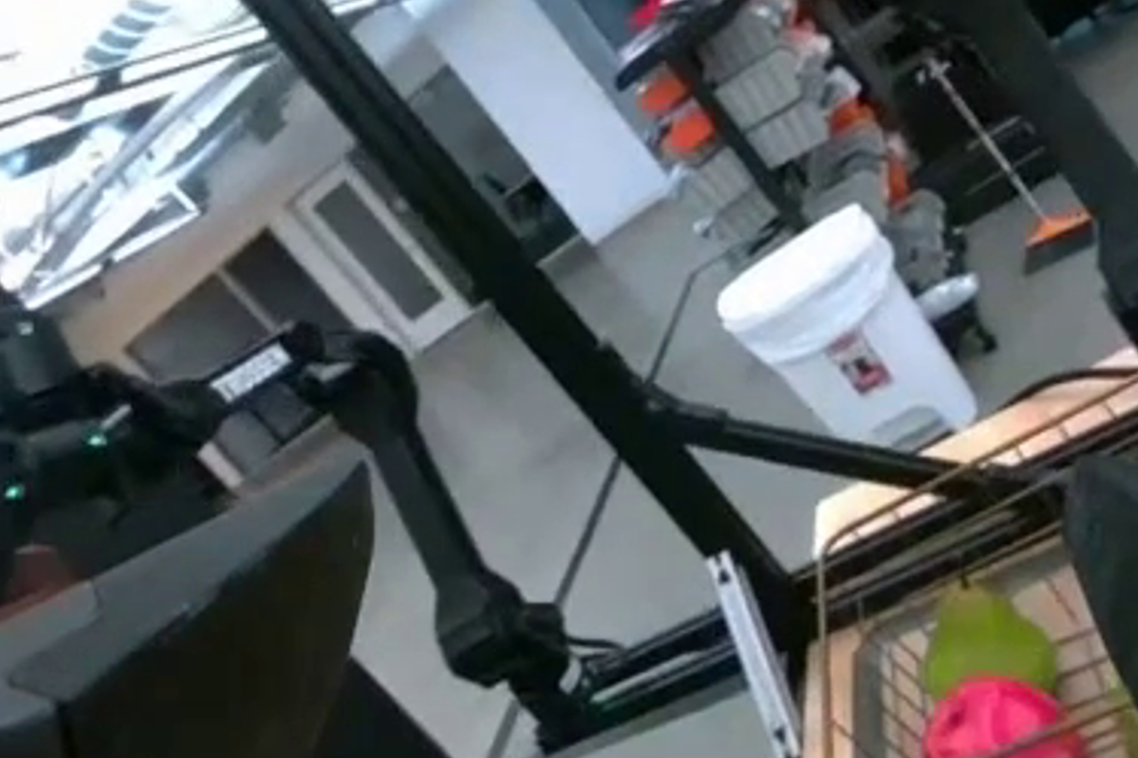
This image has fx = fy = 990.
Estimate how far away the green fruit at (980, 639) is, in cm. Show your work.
True size ≈ 6.4 cm
Edges: (929, 644), (1044, 634)
Size in pixels = √((1044 - 929)² + (644 - 634)²) = 115 px
Distance = focal length · true size / size in pixels = 990 · 6.4 / 115 = 55.1 cm
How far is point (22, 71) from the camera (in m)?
3.90
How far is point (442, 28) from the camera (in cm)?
543.3
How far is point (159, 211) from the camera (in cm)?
493.0
